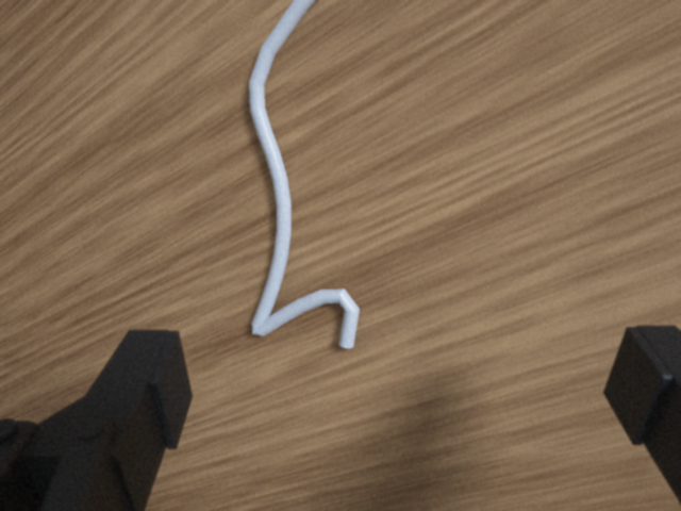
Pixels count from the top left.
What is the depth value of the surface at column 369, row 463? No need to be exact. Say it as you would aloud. Eight inches.
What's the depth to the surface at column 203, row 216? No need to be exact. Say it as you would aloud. Nine inches.
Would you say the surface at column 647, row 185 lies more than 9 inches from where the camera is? No.
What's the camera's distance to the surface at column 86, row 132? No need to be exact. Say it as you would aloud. Nine inches.
